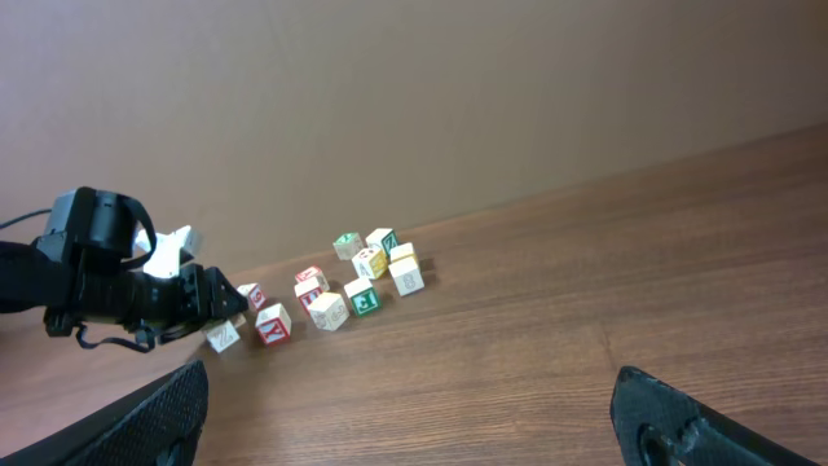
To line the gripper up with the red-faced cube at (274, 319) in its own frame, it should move 0.156 meters to the left and 0.217 meters down.
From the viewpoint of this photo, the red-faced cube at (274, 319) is 0.478 meters away.
